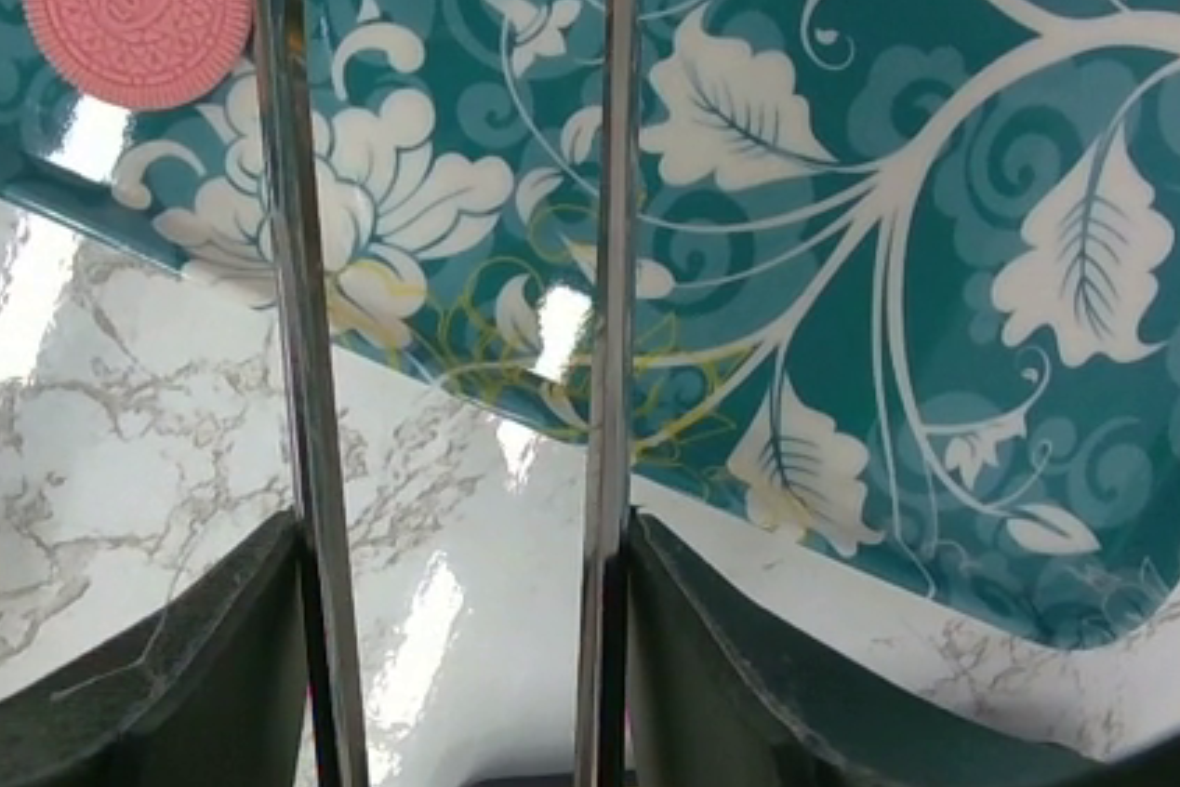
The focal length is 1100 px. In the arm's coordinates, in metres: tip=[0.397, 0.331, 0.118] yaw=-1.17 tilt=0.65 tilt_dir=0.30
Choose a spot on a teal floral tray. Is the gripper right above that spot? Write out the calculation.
Teal floral tray: at (997, 288)
Spot straight below the gripper: (433, 401)
Error right in the image ≈ 0.129 m
Error up in the image ≈ 0.020 m
Image right, in the arm's axes = (cos(yaw), sin(yaw)) = (cos(-1.17), sin(-1.17)) = (0.390, -0.921)
Image up, in the arm's axes = (-sin(yaw), cos(yaw)) = (0.921, 0.390)
Move = error right · image right + error up · image up = 0.129 · (0.390, -0.921) + 0.020 · (0.921, 0.390) = (0.069, -0.111) m
Target = tip + move = (0.397, 0.331) + (0.069, -0.111) = (0.466, 0.220) m
Length of the move = √(0.069² + (-0.111)²) = 0.131 m
Lined up (within 0.02 m)? 0.131 ≥ 0.02, so no
